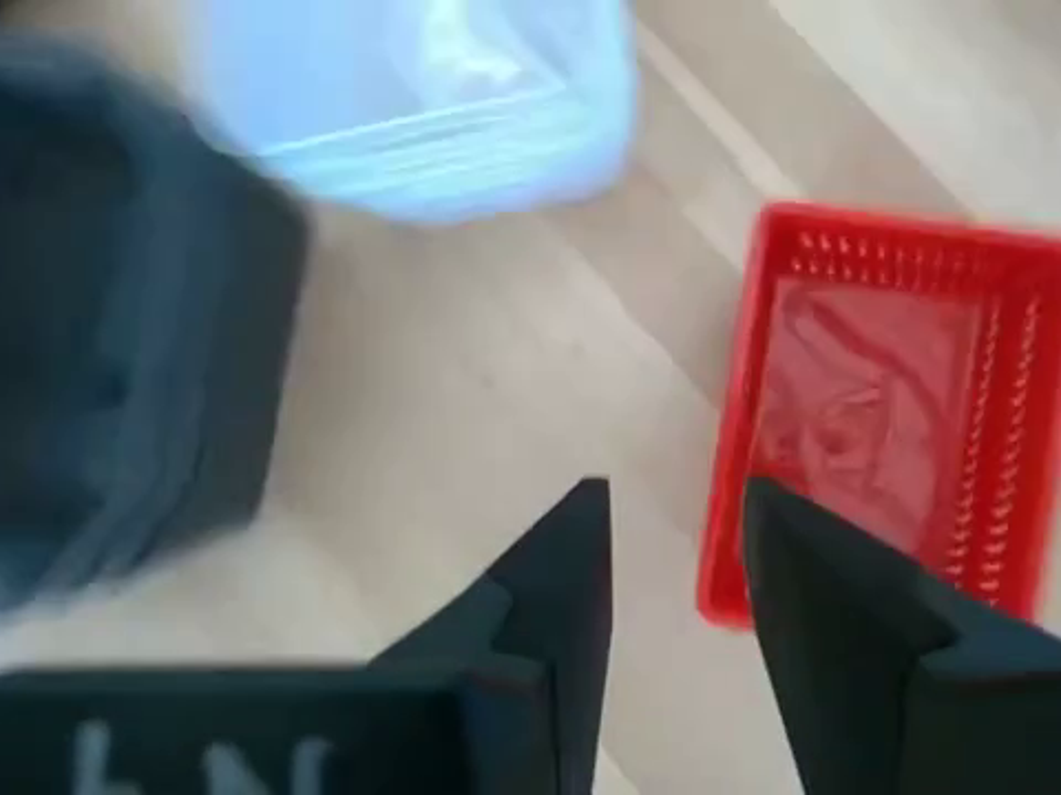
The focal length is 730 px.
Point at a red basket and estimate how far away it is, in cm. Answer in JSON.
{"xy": [907, 334], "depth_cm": 30.8}
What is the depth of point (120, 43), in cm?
36.1
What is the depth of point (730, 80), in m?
0.323
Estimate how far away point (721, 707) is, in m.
0.330
